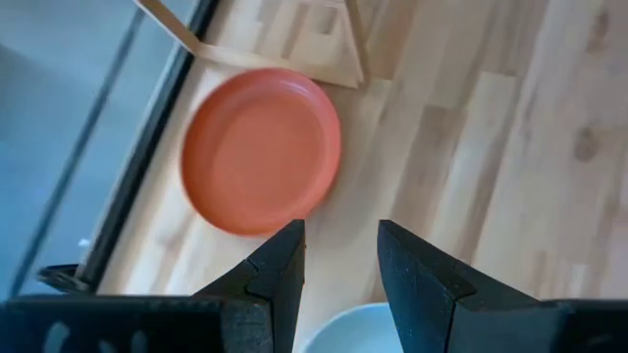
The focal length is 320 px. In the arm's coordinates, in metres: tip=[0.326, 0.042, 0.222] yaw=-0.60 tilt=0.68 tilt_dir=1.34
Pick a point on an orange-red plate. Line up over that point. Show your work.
Orange-red plate: pixel (260, 150)
Going straight down, the gripper lands at: (390, 257)
Offset right in the image ≈ -0.145 m
Offset up in the image ≈ 0.126 m
Image right, in the arm's axes = (cos(yaw), sin(yaw)) = (cos(-0.60), sin(-0.60)) = (0.825, -0.565)
Image up, in the arm's axes = (-sin(yaw), cos(yaw)) = (0.565, 0.825)
Move = offset right · image right + offset up · image up = -0.145 · (0.825, -0.565) + 0.126 · (0.565, 0.825) = (-0.048, 0.186) m
New position = tip + move = (0.326, 0.042) + (-0.048, 0.186) = (0.278, 0.228) m
Distance to move = √((-0.048)² + 0.186²) = 0.192 m
Lined up before the move (within 0.02 m)? 0.192 ≥ 0.02, so no
